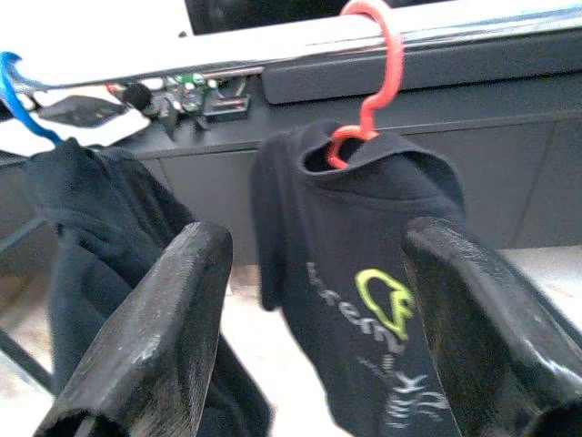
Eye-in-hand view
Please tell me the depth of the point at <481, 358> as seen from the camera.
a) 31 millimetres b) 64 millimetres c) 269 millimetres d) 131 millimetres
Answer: b
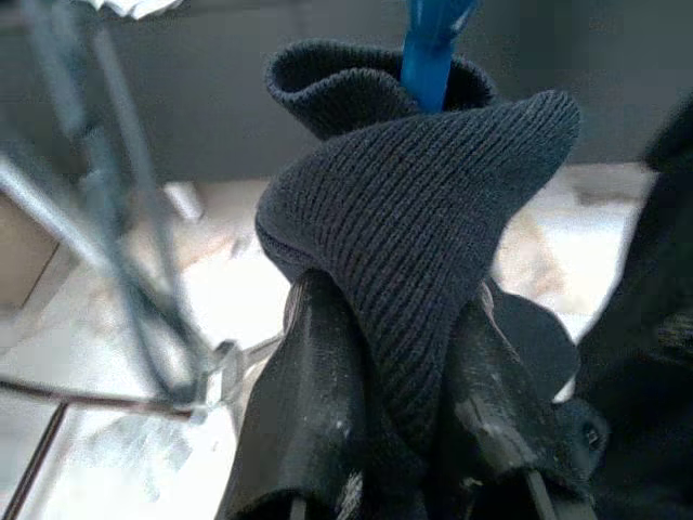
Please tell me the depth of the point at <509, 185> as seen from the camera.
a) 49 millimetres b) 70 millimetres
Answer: b
